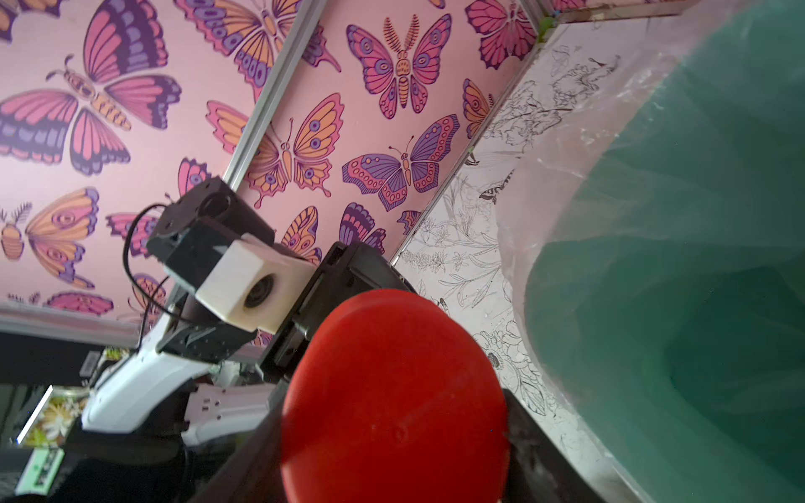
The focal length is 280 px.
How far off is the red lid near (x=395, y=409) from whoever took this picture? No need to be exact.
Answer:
8 cm
